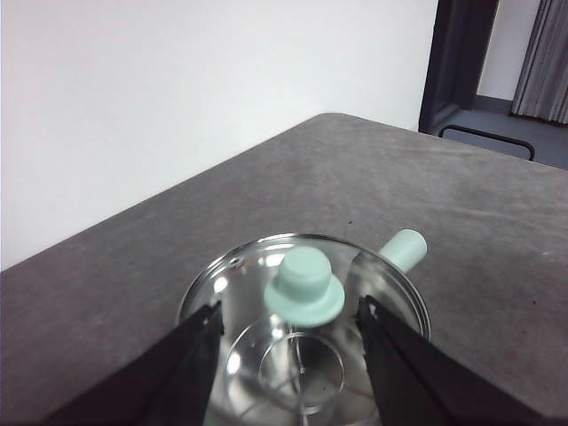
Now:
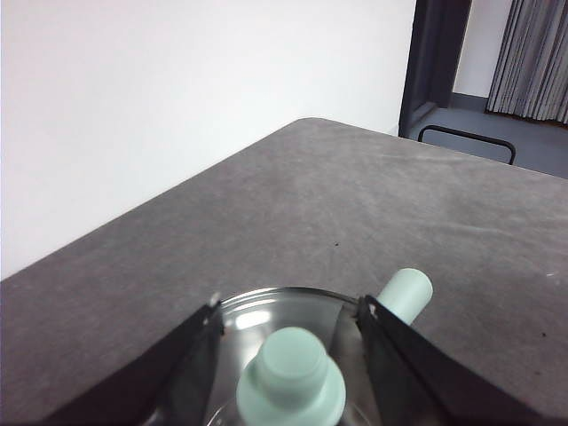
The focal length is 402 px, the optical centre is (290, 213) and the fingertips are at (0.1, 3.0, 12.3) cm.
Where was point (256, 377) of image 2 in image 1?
[278, 282]
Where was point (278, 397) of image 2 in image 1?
[295, 292]
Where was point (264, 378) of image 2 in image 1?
[285, 277]
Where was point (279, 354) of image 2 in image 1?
[296, 261]
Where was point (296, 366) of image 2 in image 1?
[309, 268]
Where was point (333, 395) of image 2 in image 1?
[335, 296]
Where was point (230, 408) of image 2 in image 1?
[258, 328]
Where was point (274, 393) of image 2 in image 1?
[292, 288]
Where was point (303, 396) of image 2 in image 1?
[313, 290]
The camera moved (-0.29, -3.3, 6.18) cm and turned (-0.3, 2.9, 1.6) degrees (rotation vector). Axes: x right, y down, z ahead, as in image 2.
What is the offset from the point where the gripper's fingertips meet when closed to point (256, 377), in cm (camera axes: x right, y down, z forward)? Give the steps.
Same point in image 1: (278, 282)
Lens distortion: small
Corrected for the turn = (278, 282) rotated by (0.3, -2.9, -1.6) degrees = (260, 281)
Shift in y = 281 − 377 = -96 px
Pixels from centre = 281 − 213 = 68 px
Depth = (focal length × move down − pixels from centre × move ahead) / shift = (402 × (-3.3) − 68 × 6.18) / (-96) = (-1326.6 − 420.24) / (-96) = -1746.84 / (-96) = 18.2 cm
Right of the camera = (x − centre x) × depth / focal length = (256 − 290) × 18.2 / 402 = -1.5 cm
Down from the camera = (y − centre y) × depth / focal length = (377 − 213) × 18.2 / 402 = 7.4 cm
Offset = (right, down, depth) − fingertips = (-1.5, 7.4, 18.2) − (0.1, 3.0, 12.3) = (-1.6, 4.4, 5.9) cm
If I closed now, would that point be between the fingertips? no
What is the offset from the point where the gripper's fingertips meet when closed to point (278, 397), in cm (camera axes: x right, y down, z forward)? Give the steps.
Same point in image 1: (295, 292)
Lens distortion: small
Corrected for the turn = (295, 292) rotated by (0.3, -2.9, -1.6) degrees = (277, 290)
Shift in y = 290 − 397 = -107 px
Pixels from centre = 290 − 213 = 77 px
Depth = (focal length × move down − pixels from centre × move ahead) / shift = (402 × (-3.3) − 77 × 6.18) / (-107) = (-1326.6 − 475.86) / (-107) = -1802.46 / (-107) = 16.8 cm
Right of the camera = (x − centre x) × depth / focal length = (278 − 290) × 16.8 / 402 = -0.5 cm
Down from the camera = (y − centre y) × depth / focal length = (397 − 213) × 16.8 / 402 = 7.7 cm
Offset = (right, down, depth) − fingertips = (-0.5, 7.7, 16.8) − (0.1, 3.0, 12.3) = (-0.6, 4.7, 4.5) cm
If I closed now, would that point be between the fingertips? no
